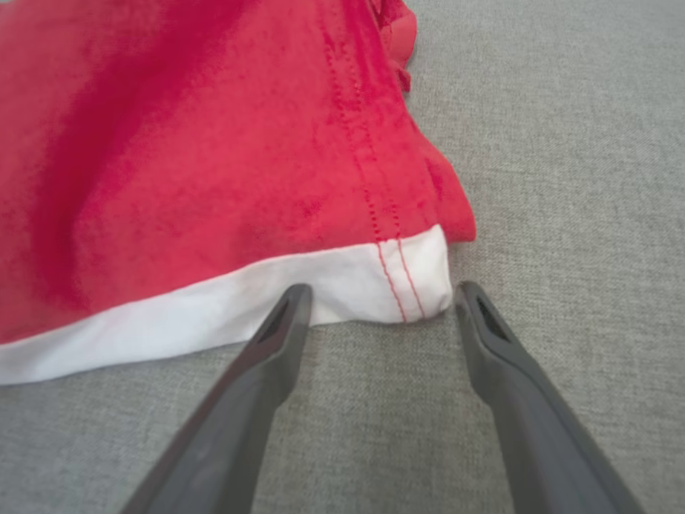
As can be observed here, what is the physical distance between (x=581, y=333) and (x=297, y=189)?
9.3 centimetres

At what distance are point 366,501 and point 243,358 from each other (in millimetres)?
47

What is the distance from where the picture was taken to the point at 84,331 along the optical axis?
0.383ft

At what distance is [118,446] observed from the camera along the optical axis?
0.344 feet

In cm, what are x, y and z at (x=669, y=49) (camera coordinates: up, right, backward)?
(10.6, 16.3, -16.3)

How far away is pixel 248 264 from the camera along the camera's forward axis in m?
0.11

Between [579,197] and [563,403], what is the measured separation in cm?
8.5

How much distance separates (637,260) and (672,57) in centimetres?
13.3

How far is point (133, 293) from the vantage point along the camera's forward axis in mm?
116

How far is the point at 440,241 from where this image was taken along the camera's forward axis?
9.8 cm

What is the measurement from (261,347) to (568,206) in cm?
10.9

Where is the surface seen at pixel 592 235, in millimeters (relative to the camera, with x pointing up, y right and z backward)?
(8, 83, -110)

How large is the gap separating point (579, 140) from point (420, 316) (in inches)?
3.94

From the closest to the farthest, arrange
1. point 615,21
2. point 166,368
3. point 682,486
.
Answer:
point 682,486 → point 166,368 → point 615,21

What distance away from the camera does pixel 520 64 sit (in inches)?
6.50

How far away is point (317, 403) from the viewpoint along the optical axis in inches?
3.94

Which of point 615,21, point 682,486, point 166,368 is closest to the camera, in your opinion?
point 682,486

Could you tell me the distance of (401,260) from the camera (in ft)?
0.32

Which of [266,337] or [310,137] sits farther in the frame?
[310,137]

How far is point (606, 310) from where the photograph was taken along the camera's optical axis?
9.7 centimetres

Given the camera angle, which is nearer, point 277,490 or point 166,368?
point 277,490

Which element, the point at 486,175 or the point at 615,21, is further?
the point at 615,21

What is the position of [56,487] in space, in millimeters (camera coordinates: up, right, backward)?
(-64, -79, -103)
